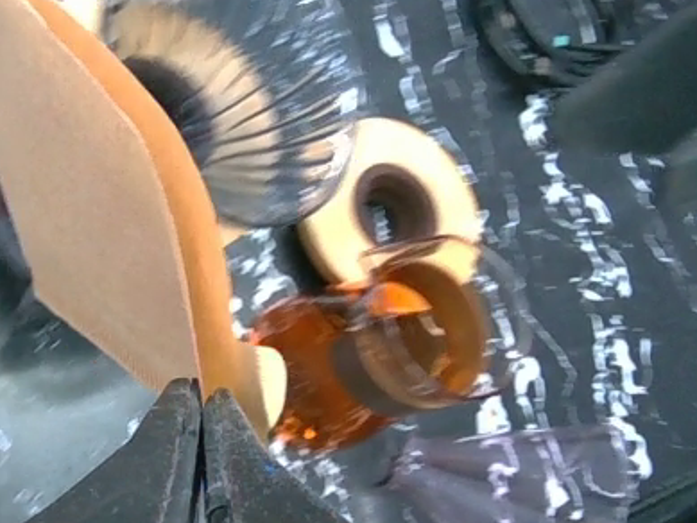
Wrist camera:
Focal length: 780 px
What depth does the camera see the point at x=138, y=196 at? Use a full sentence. The camera sees the point at x=138, y=196 at a depth of 12.8 centimeters.
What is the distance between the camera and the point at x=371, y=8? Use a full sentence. Along the camera's viewing axis, the point at x=371, y=8 is 55.0 centimeters out.
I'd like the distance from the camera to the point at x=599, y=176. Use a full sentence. The photo places the point at x=599, y=176 at a depth of 61.4 centimeters.
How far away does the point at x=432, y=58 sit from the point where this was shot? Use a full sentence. The z-distance from the camera to the point at x=432, y=58 is 56.4 centimeters.
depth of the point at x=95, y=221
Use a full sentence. In this image, the depth of the point at x=95, y=221 is roughly 13.4 centimeters.
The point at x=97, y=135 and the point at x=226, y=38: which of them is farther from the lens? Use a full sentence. Of the point at x=97, y=135 and the point at x=226, y=38, the more distant from the viewpoint is the point at x=226, y=38.
